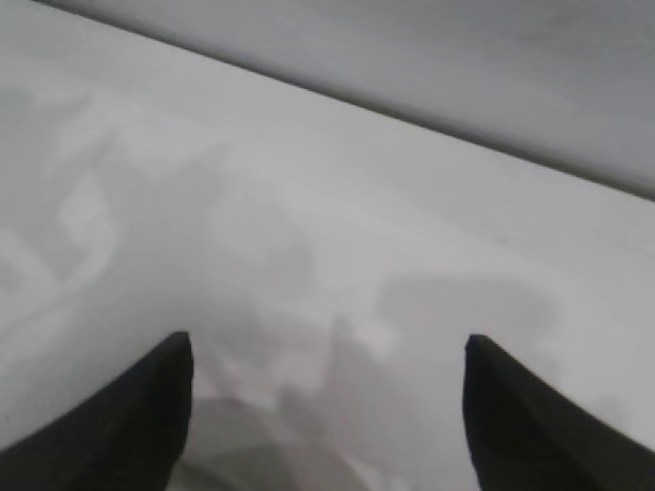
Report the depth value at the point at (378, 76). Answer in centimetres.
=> approximately 33.7 cm
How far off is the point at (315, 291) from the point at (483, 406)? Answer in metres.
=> approximately 0.168 m
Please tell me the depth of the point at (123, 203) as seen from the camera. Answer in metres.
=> approximately 0.322 m
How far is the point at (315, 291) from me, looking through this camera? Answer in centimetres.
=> approximately 27.2 cm
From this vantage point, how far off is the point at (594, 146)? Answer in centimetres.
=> approximately 30.4 cm
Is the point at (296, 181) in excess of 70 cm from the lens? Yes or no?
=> no
